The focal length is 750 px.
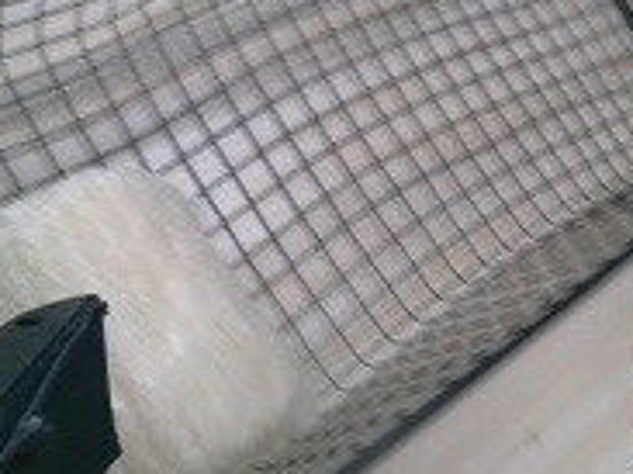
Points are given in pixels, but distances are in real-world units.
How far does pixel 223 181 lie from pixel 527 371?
0.131m

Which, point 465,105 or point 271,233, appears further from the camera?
point 465,105

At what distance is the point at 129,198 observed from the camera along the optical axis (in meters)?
0.174

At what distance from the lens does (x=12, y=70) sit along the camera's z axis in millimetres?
232

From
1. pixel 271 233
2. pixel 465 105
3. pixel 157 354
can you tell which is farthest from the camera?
pixel 465 105

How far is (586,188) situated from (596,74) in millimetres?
60

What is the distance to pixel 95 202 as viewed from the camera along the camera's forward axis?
171 mm

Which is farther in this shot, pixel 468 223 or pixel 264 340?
pixel 468 223

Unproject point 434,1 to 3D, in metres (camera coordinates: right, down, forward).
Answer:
(0.048, -0.096, 0.316)

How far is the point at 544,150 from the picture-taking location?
1.032 feet

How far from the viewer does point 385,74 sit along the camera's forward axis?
294 millimetres

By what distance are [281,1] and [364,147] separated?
0.203ft

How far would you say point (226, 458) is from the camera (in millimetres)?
156

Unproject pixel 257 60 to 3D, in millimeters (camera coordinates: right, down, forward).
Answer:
(-21, -62, 271)

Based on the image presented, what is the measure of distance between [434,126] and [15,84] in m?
0.151

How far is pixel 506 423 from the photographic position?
0.265 m

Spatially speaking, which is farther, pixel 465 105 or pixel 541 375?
pixel 465 105

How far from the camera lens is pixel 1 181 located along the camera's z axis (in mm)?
221

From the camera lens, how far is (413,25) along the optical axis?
12.10 inches

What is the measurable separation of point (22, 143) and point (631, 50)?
276 mm

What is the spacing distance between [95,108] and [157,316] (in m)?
0.103

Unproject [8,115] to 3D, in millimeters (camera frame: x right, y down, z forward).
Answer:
(-93, -36, 228)

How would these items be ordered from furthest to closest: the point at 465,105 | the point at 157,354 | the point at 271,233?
the point at 465,105 → the point at 271,233 → the point at 157,354
